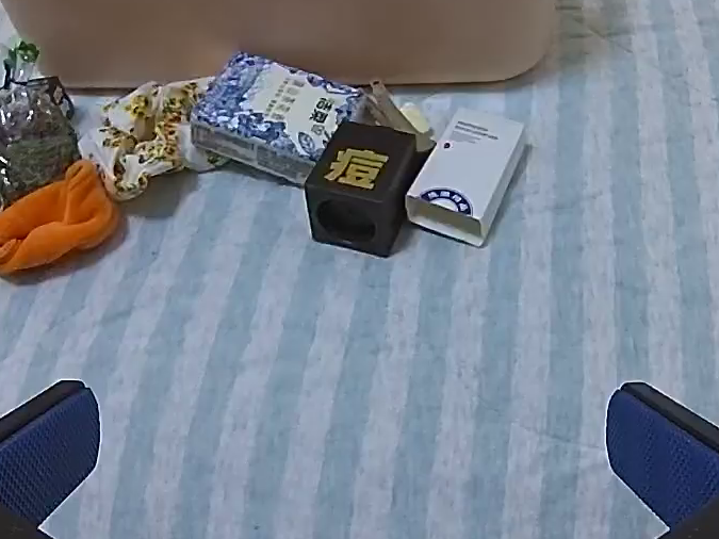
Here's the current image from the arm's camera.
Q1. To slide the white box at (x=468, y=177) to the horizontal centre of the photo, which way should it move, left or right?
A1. left

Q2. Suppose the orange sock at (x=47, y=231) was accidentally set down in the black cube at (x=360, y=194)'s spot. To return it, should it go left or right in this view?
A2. left

